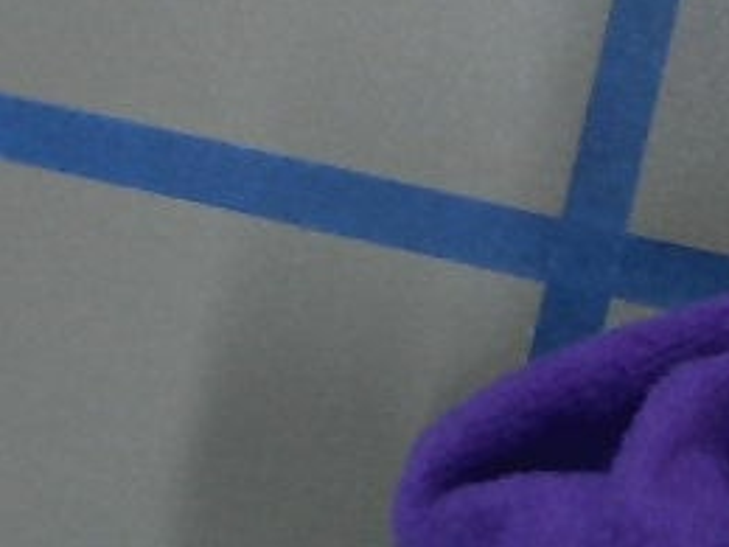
- the point at x=525, y=340 distance from viewpoint: 198mm
- depth reading for the point at x=497, y=164: 200mm
- camera range to the point at x=138, y=430: 205mm
- the point at x=284, y=4 observed depth: 206mm
- 3D distance between the point at x=138, y=430 and the point at x=225, y=77: 56mm
- the point at x=278, y=388 observed depth: 203mm
